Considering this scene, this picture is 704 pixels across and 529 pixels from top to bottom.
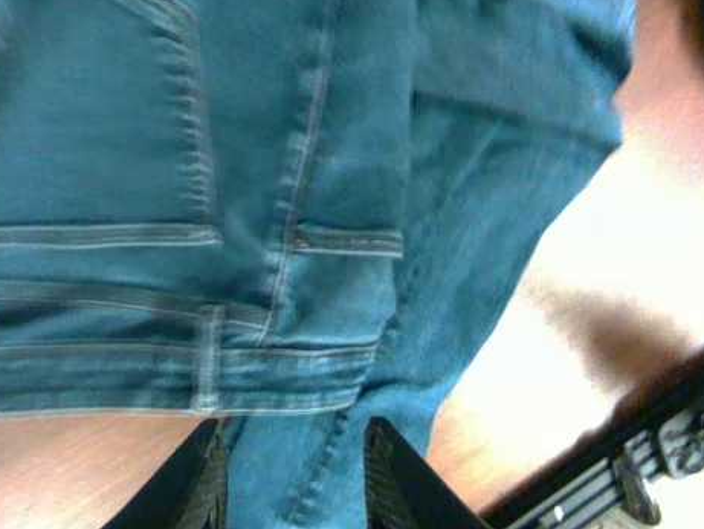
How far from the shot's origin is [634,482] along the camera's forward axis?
45.3cm

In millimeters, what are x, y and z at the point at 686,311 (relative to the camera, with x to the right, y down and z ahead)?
(306, 43, 488)

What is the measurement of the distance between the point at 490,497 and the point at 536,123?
1.023ft

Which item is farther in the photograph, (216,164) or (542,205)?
(542,205)

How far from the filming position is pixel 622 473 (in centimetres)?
45.2

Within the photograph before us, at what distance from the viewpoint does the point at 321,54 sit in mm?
295

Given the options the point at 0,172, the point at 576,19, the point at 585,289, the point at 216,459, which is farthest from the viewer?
the point at 585,289

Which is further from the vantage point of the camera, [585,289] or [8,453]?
[585,289]

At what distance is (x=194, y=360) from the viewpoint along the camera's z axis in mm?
297

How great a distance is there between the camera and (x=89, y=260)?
27.8cm

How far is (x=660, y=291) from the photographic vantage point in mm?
474

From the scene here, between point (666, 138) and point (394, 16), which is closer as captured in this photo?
point (394, 16)

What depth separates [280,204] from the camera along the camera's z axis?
30.3cm

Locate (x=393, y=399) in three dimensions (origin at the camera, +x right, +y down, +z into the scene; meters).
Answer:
(0.028, 0.096, 0.357)

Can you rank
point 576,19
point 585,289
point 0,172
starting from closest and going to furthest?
point 0,172 < point 576,19 < point 585,289

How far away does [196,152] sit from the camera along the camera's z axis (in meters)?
0.285

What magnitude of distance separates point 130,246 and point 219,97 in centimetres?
10.3

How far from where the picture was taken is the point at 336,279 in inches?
12.35

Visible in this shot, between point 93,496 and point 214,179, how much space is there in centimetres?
23.7

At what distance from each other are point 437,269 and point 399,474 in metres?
0.293

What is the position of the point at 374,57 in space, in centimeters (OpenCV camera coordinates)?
(1.3, -12.5, 30.3)

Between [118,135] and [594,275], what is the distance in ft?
1.284

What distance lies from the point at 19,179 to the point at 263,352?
0.173 m
